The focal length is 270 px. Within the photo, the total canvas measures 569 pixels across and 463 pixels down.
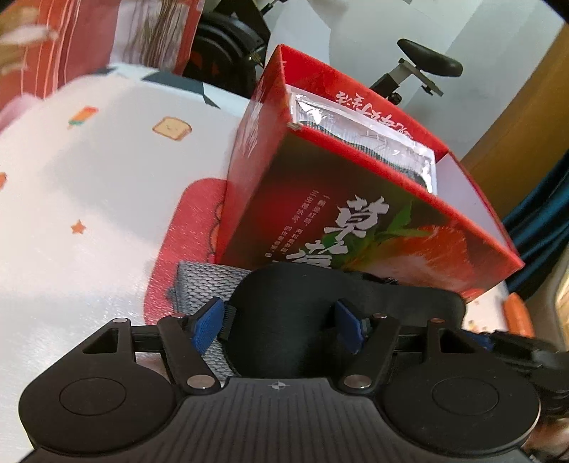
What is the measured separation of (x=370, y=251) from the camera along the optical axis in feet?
0.570

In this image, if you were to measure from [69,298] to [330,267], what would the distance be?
184 millimetres

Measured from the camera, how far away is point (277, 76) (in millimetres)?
164

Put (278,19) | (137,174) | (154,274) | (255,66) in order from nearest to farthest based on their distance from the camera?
(154,274)
(137,174)
(278,19)
(255,66)

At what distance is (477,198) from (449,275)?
0.170 metres

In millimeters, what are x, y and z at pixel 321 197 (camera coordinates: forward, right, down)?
(137, 22, -23)

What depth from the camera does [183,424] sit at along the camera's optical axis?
45 millimetres

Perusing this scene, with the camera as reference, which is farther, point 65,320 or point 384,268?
point 384,268

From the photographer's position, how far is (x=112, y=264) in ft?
0.526

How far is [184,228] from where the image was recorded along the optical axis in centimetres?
20.7

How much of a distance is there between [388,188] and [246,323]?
10.9 cm

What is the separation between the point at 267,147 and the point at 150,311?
0.125 metres

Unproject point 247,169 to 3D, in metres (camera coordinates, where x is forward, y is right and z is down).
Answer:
(0.171, -0.021, -0.047)

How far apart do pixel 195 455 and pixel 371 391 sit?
1.72 inches

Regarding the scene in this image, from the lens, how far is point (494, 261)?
193 mm

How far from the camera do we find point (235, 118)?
1.148 ft

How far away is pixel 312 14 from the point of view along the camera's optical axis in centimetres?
68.9

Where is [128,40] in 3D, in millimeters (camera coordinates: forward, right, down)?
(326, -278, -368)

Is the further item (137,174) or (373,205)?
(137,174)

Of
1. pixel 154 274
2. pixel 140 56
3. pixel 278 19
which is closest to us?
pixel 154 274

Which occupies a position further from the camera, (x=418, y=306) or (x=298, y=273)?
(x=418, y=306)

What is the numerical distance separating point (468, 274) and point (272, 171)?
213 millimetres

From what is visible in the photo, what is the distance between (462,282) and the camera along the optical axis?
219 millimetres
